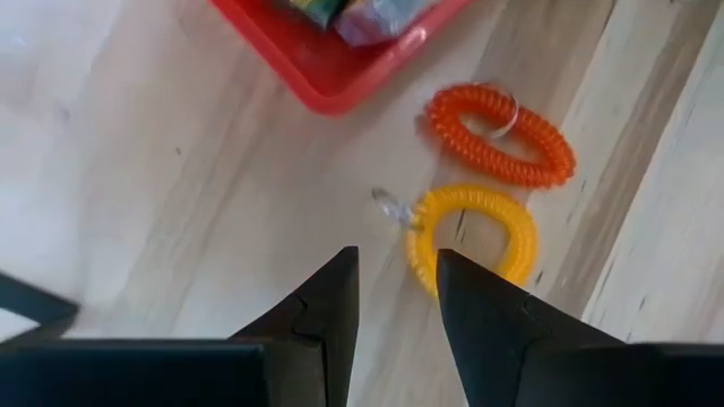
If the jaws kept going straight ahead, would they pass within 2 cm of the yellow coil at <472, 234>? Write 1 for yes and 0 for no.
0
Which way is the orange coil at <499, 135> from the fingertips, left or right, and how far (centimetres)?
4.4 right
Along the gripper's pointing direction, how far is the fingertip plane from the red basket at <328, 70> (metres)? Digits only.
0.052
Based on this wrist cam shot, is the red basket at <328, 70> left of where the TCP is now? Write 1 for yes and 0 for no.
1
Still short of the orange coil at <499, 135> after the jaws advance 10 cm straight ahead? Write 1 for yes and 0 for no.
0
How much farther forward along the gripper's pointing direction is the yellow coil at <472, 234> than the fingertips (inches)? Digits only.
1.7
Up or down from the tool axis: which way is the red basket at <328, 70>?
up
